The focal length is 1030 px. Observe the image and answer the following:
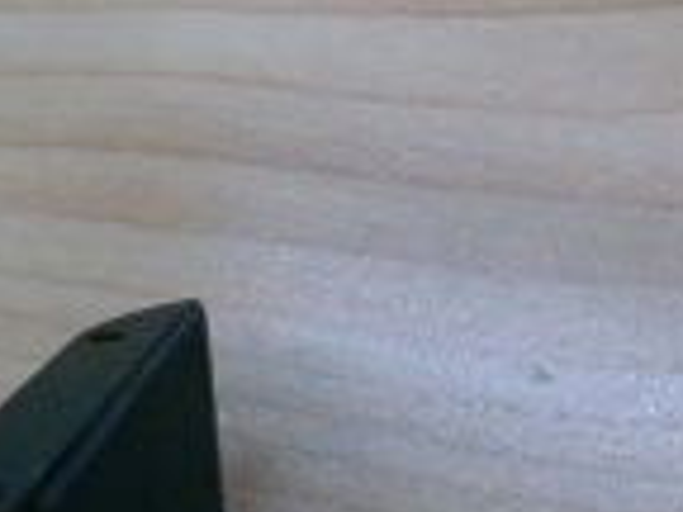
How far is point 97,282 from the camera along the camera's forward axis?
0.395 ft

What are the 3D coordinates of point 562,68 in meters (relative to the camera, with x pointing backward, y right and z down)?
(-0.127, 0.028, -0.023)

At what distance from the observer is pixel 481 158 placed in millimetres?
122

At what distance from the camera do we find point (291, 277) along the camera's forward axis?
0.118 m

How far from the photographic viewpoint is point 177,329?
8.8cm

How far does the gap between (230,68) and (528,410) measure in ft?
0.189

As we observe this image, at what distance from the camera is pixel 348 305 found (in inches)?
4.53

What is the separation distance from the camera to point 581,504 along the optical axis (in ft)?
0.330

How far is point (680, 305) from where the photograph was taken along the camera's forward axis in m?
0.110

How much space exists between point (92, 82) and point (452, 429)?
0.208 ft

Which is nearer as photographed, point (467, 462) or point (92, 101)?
point (467, 462)

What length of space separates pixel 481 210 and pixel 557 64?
2.3 centimetres

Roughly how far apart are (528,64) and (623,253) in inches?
1.13

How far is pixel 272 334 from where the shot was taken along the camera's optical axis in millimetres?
115

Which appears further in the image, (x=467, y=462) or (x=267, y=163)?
(x=267, y=163)

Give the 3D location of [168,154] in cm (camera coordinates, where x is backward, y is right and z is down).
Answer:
(-12.8, -2.0, -1.2)

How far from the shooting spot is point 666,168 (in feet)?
0.389

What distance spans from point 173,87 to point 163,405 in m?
0.060

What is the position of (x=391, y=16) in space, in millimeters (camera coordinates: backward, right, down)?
(-134, 7, -30)
